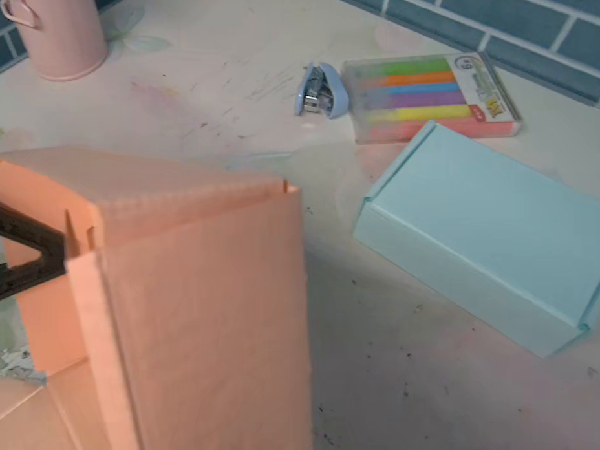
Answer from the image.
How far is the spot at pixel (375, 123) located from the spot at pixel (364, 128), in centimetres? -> Close to 1 centimetre.
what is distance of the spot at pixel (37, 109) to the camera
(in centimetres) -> It's 44 centimetres away.
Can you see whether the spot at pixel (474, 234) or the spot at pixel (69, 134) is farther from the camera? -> My answer is the spot at pixel (69, 134).
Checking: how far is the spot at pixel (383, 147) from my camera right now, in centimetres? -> Approximately 45 centimetres.
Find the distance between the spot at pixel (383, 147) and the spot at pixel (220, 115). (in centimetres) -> Straight line: 16 centimetres.
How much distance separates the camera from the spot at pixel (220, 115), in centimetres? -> The spot at pixel (220, 115) sits about 46 centimetres away.
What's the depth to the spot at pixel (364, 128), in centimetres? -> Close to 45 centimetres.
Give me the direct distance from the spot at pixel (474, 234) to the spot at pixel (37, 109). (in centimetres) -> Close to 43 centimetres.
